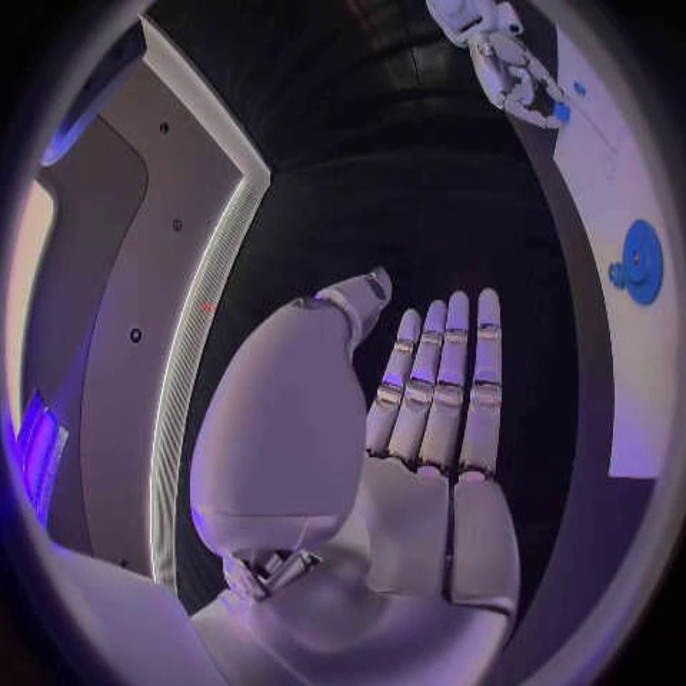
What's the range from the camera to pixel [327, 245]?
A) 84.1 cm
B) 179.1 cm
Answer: A) 84.1 cm
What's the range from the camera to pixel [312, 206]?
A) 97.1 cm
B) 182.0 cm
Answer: A) 97.1 cm
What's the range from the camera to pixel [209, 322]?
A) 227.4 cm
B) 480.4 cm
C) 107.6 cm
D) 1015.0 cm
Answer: C) 107.6 cm
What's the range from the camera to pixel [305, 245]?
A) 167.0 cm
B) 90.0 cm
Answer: B) 90.0 cm
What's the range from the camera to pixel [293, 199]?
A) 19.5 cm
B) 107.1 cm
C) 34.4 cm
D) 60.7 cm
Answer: B) 107.1 cm
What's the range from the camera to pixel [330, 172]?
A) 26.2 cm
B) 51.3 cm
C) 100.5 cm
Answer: C) 100.5 cm
